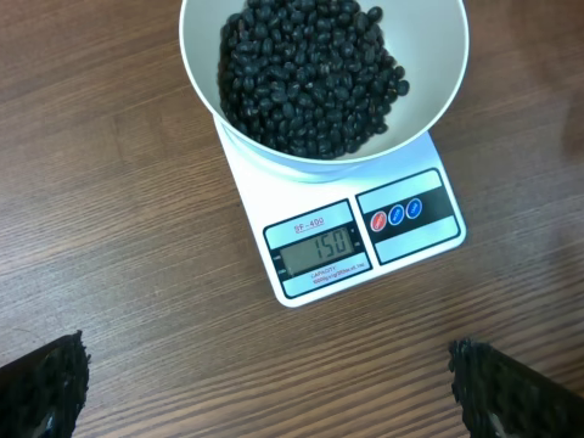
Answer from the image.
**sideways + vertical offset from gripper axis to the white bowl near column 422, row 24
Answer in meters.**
right 0.096, up 0.074

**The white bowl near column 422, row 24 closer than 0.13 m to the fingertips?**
No

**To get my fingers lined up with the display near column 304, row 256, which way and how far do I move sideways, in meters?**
right 0.019

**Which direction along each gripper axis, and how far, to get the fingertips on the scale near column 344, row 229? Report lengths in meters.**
right 0.048, down 0.062, forward 0.188

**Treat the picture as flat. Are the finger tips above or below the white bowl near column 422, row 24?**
Below

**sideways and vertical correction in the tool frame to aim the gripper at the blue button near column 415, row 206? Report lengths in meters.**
right 0.102, down 0.048

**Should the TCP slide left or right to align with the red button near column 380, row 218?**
right

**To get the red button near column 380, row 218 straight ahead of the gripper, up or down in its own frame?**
down

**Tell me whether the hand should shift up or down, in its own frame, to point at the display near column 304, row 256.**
down

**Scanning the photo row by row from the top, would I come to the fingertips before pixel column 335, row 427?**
Yes

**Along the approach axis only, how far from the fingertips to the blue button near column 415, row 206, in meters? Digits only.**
0.199

